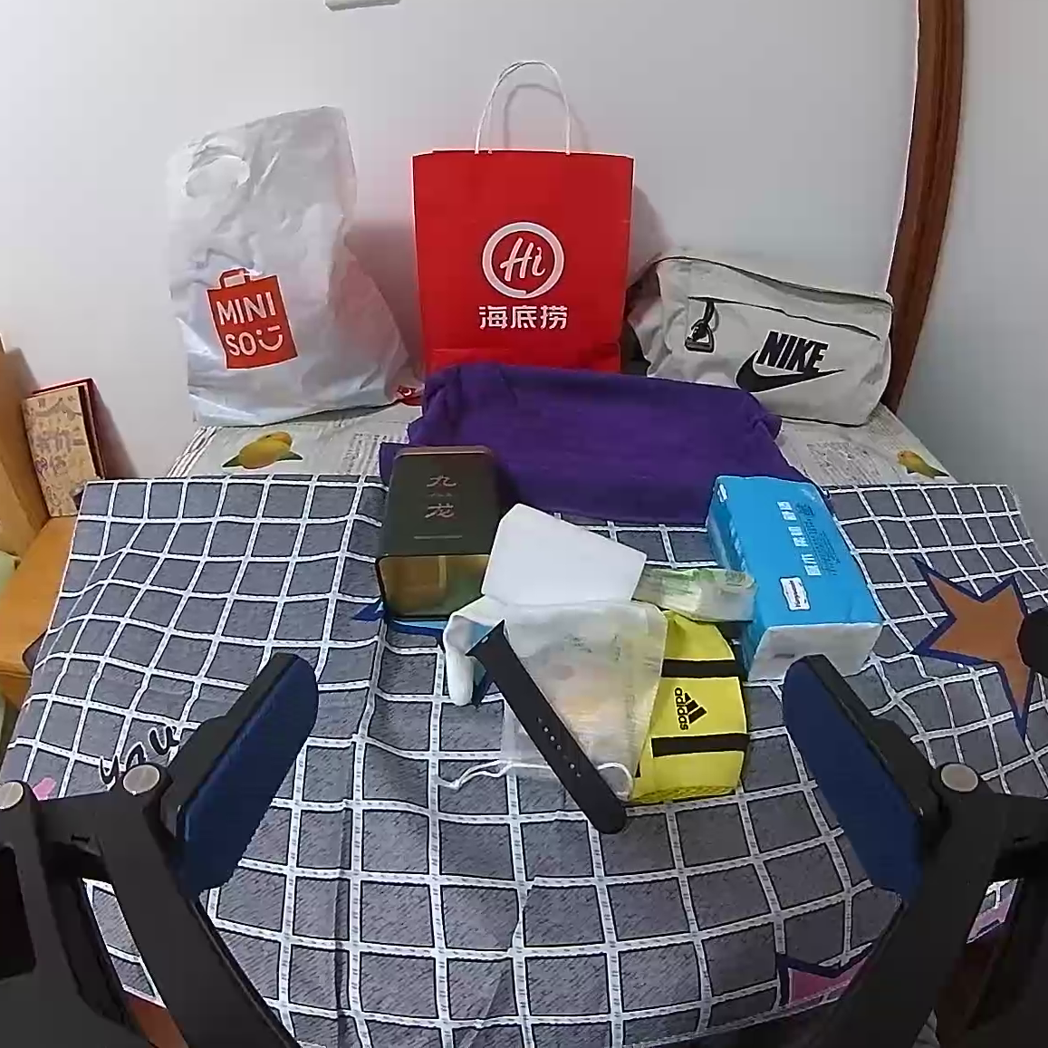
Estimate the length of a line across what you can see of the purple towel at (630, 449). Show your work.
True size ≈ 35.3 cm
Edges: (407, 428), (789, 464)
Apparent size = √((789 - 407)² + (464 - 428)²) = 384 px
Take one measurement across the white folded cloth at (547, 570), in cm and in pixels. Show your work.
True size ≈ 7.8 cm
Edges: (492, 550), (628, 600)
Apparent size = √((628 - 492)² + (600 - 550)²) = 145 px
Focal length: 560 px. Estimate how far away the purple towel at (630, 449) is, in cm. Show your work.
Depth = focal length · true size / apparent size = 560 · 35.3 / 384 = 51.5 cm
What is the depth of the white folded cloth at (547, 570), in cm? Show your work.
Depth = focal length · true size / apparent size = 560 · 7.8 / 145 = 30.1 cm
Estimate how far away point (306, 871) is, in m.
0.216
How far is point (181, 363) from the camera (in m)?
0.653
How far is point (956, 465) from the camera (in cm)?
68.1
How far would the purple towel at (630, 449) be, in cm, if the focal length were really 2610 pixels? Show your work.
Depth = focal length · true size / apparent size = 2610 · 35.3 / 384 = 239.9 cm
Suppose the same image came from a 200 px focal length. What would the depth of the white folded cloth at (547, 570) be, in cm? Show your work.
Depth = focal length · true size / apparent size = 200 · 7.8 / 145 = 10.8 cm
